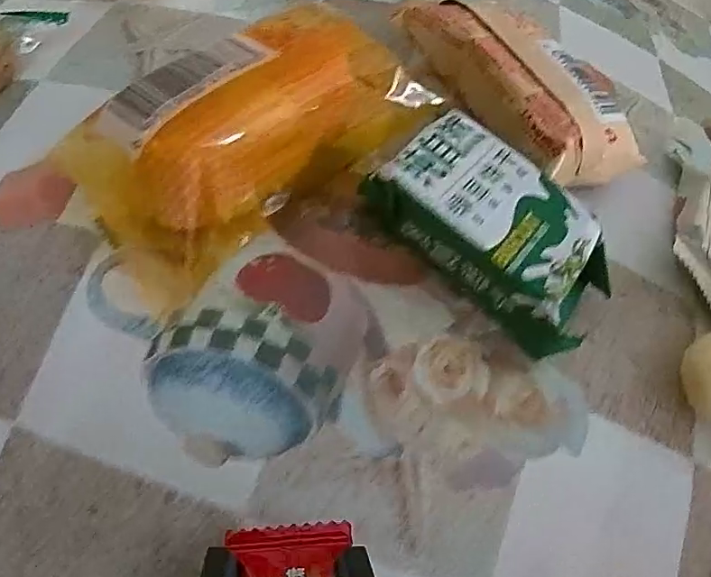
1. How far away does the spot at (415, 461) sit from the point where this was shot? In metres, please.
Looks like 0.138 m.
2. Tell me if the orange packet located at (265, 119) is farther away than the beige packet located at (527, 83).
No.
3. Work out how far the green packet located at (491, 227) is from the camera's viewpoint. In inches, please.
Depth: 5.9 in.
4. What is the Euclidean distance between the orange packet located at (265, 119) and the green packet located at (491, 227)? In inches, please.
My estimate is 2.6 in.
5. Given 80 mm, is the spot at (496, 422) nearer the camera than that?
No.
